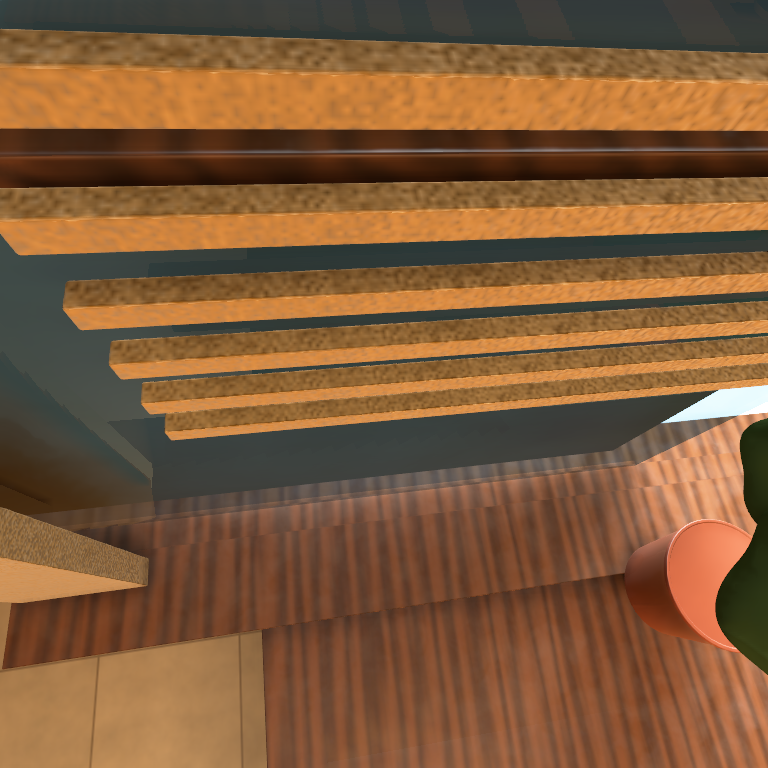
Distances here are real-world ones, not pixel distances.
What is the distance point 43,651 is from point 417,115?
110.4cm

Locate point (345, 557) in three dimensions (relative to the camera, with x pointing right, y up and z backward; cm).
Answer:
(-7.8, -35.0, -102.4)

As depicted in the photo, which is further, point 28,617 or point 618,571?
point 618,571

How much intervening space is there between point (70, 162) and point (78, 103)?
0.226ft

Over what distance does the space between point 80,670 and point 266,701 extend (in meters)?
1.074

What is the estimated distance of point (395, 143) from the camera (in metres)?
0.240

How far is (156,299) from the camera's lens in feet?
0.853

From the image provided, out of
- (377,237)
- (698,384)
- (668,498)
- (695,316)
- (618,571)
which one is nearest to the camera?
(377,237)

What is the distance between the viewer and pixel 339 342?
333 mm

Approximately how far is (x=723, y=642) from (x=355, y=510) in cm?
69.4

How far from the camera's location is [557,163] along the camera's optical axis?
255 mm

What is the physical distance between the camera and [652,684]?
1056mm

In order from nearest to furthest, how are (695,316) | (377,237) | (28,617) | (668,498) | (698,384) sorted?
(377,237) < (695,316) < (698,384) < (28,617) < (668,498)

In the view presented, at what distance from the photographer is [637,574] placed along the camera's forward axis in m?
1.017

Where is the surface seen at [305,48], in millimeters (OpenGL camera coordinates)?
(-25, 109, -165)

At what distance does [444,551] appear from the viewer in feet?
3.449

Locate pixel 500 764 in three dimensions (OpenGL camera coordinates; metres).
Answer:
(0.222, -0.726, -0.967)

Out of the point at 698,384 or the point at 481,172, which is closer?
the point at 481,172

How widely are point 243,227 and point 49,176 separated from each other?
0.088 m

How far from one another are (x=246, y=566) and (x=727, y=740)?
103.4 centimetres

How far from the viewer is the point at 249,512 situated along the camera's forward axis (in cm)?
103.8

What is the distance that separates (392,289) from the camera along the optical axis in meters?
0.280

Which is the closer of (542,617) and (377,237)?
(377,237)
